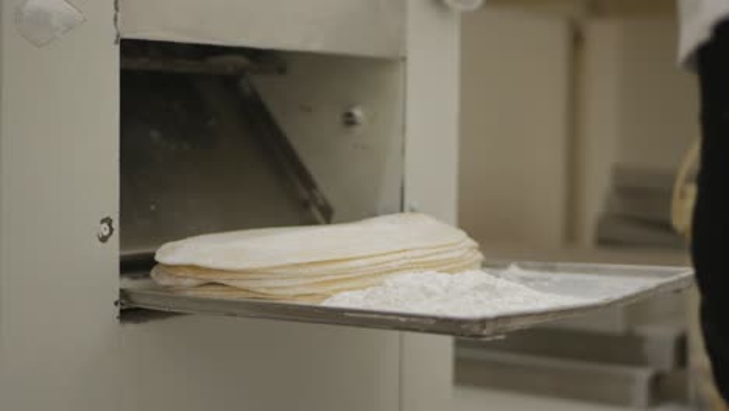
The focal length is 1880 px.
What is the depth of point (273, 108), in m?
2.73
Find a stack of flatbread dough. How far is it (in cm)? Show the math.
Pixel: (313, 257)
Edges: (151, 273), (475, 245)
Apparent size = √((475 - 151)² + (273 - 245)²) = 325 px
Real size ≈ 38.0 cm
Depth = focal length · real size / apparent size = 1880 · 38.0 / 325 = 219.8 cm
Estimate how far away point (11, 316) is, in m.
2.07
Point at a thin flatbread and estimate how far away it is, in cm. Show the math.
Pixel: (309, 245)
Edges: (156, 257), (461, 232)
Apparent size = √((461 - 156)² + (257 - 232)²) = 306 px
Real size ≈ 36.2 cm
Depth = focal length · real size / apparent size = 1880 · 36.2 / 306 = 222.4 cm
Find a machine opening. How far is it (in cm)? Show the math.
Pixel: (251, 140)
Edges: (123, 153), (401, 128)
Apparent size = √((401 - 123)² + (153 - 128)²) = 279 px
Real size ≈ 39.2 cm
Depth = focal length · real size / apparent size = 1880 · 39.2 / 279 = 264.1 cm
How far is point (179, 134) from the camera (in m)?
2.59
